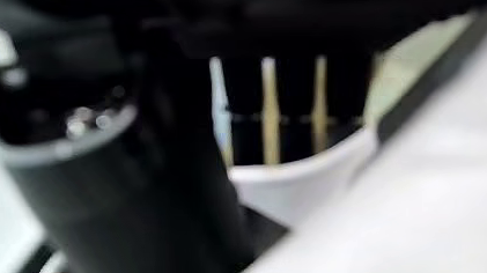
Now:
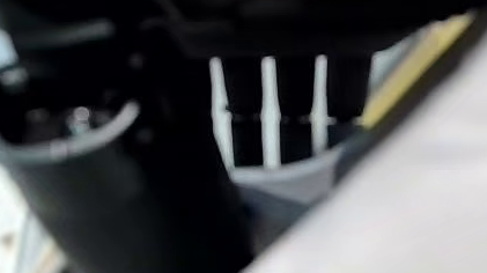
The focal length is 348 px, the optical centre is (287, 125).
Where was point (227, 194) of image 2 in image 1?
on the gripper
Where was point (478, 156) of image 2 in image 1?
moved
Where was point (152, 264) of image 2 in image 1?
on the gripper
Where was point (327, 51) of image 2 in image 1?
on the gripper
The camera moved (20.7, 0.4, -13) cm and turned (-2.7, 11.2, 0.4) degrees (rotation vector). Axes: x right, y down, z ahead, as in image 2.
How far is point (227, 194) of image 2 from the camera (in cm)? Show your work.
Match in image 1: it moves with the camera, so can't triangulate
Depth by eye ≈ 7.3 cm
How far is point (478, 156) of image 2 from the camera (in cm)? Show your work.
Match in image 1: it moved, so can't triangulate
Depth by eye ≈ 5.5 cm
